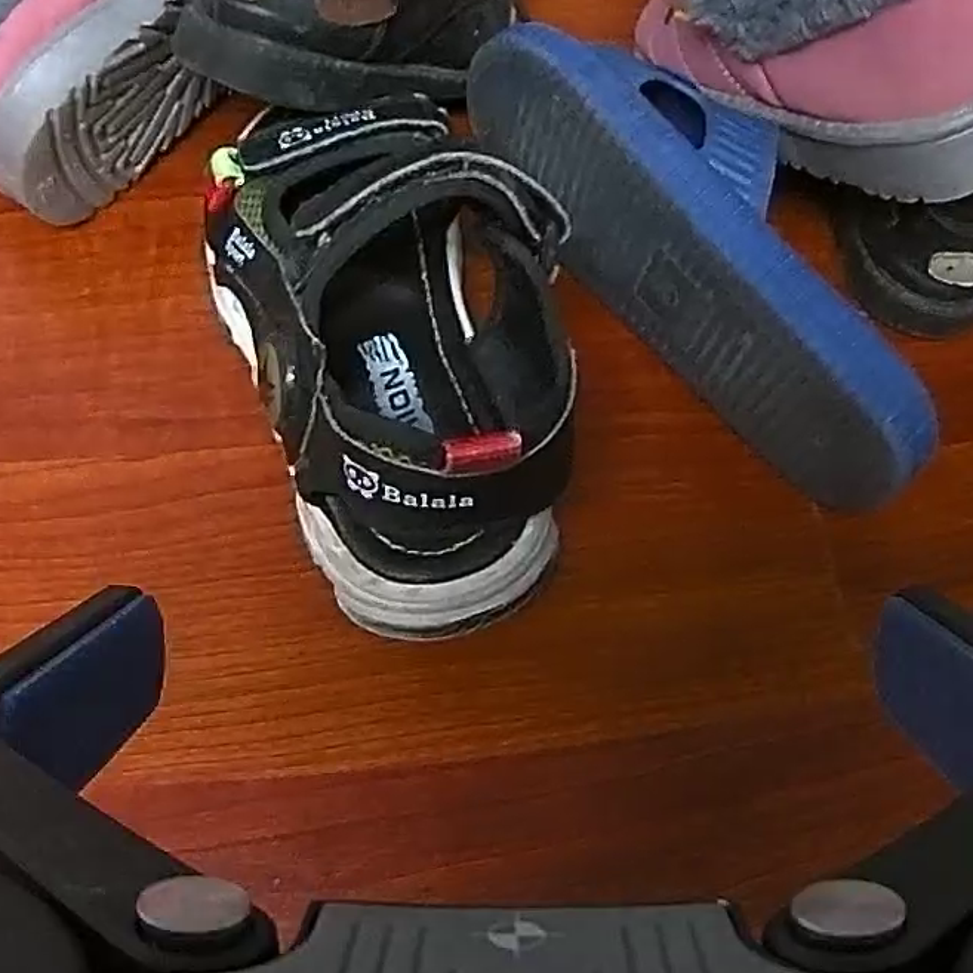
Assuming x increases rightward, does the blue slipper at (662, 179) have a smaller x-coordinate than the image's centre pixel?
no
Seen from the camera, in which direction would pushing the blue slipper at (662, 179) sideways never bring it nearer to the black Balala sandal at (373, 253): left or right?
right
